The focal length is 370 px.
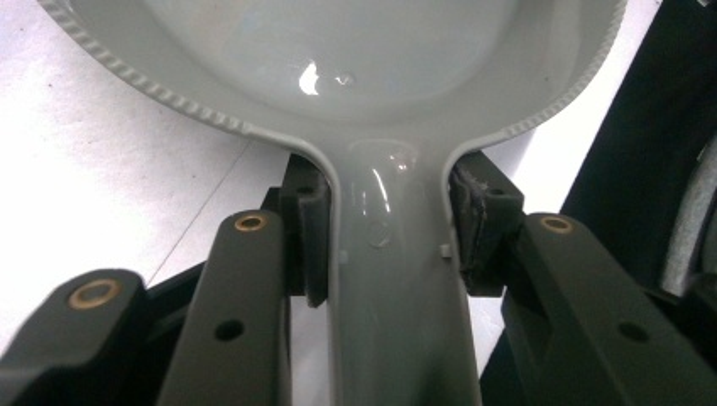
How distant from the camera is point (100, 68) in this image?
11.0cm

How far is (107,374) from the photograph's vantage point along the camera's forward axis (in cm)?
5.0

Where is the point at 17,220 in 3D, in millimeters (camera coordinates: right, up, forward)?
(-94, -5, 100)

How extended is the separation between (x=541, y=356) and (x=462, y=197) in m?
0.04

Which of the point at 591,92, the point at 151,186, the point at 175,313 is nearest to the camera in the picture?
the point at 175,313

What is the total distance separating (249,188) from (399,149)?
1.94 inches

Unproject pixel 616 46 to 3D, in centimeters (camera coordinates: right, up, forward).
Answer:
(11.0, 6.7, 15.5)

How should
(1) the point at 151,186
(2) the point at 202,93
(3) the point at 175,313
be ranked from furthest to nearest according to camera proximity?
(1) the point at 151,186 > (2) the point at 202,93 > (3) the point at 175,313

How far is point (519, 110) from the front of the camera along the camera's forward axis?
4.02 inches

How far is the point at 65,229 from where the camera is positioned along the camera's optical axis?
0.10 meters

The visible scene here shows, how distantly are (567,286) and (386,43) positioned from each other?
0.09 metres

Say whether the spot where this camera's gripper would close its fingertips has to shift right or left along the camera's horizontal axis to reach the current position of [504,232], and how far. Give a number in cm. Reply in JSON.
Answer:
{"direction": "right", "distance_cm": 2.7}

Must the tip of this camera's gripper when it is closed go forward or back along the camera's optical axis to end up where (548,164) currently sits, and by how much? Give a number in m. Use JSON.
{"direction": "forward", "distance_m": 0.033}

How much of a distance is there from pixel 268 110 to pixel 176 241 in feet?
0.16

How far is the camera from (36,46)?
0.11 m

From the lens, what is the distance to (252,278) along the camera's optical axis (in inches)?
2.44

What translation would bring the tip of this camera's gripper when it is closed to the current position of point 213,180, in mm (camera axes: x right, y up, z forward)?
(-50, 3, 6)

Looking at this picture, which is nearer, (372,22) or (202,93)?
(202,93)

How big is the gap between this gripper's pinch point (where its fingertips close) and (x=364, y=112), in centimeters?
2.5

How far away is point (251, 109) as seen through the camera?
97 millimetres

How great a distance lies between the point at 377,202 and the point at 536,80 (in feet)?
0.21

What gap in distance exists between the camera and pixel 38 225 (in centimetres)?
10.1

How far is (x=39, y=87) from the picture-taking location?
0.10 meters

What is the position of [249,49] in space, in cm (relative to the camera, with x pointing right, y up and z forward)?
(-3.3, 4.6, 10.9)

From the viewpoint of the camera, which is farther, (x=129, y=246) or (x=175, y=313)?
(x=129, y=246)

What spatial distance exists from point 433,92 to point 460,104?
11 millimetres

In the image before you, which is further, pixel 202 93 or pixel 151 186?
pixel 151 186
